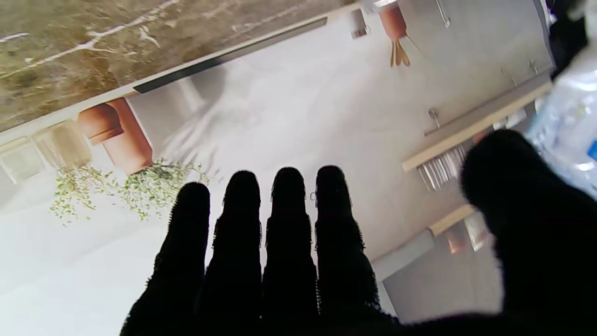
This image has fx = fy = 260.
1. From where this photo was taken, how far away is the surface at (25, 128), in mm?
469 mm.
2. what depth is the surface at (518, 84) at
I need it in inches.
32.8 in.
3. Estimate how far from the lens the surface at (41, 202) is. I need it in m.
0.517 m.
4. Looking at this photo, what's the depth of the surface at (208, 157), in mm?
613 mm.
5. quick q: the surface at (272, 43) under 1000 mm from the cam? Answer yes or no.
Yes.
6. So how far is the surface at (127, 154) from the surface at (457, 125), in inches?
35.5 in.
